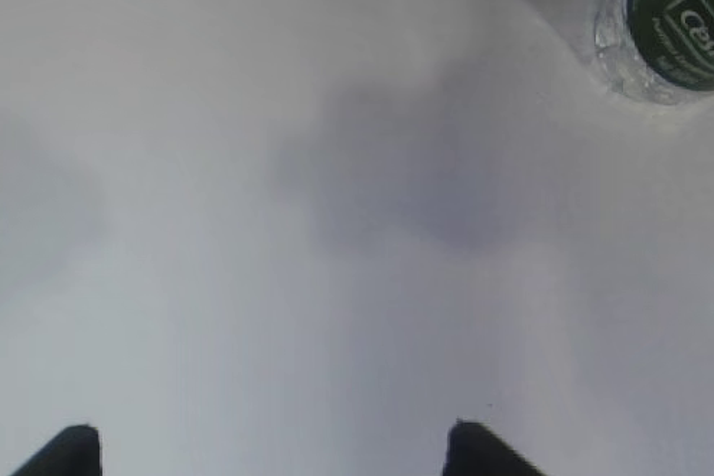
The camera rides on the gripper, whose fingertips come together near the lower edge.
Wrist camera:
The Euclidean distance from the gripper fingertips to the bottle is twenty-three centimetres.
